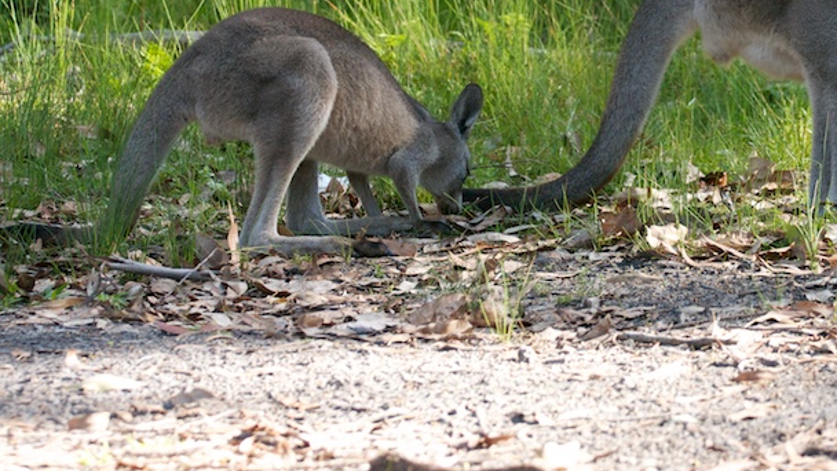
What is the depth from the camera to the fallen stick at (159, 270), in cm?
978.5
